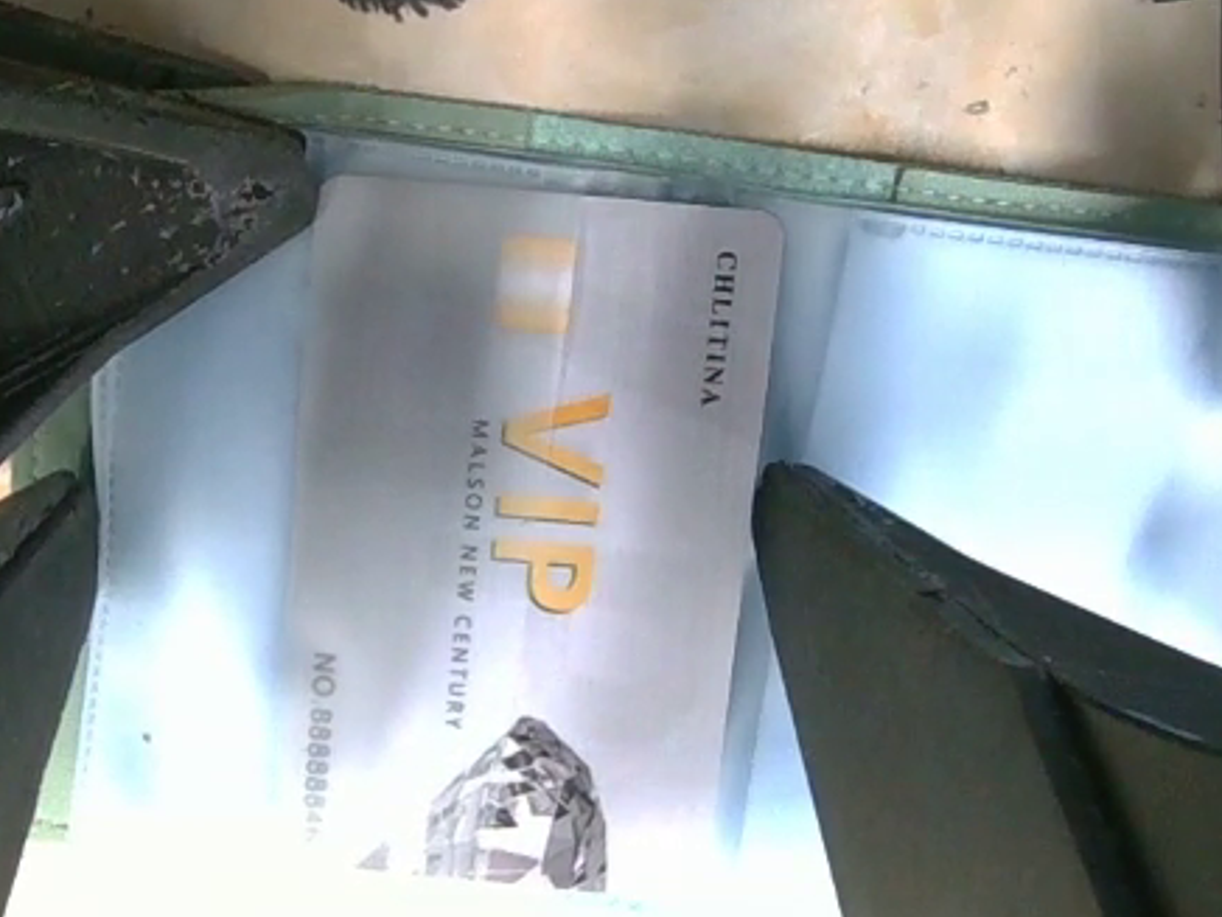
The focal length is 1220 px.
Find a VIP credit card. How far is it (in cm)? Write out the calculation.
Position in the image: (533, 354)
Endpoints: (486, 879), (552, 195)
Size in pixels = √((552 − 486)² + (879 − 195)²) = 687 px
Real size ≈ 9.3 cm
Depth = focal length × real size ÷ size in pixels = 1220 × 9.3 ÷ 687 = 16.5 cm
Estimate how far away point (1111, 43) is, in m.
0.144
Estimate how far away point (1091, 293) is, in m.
0.148
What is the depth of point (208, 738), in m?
0.163
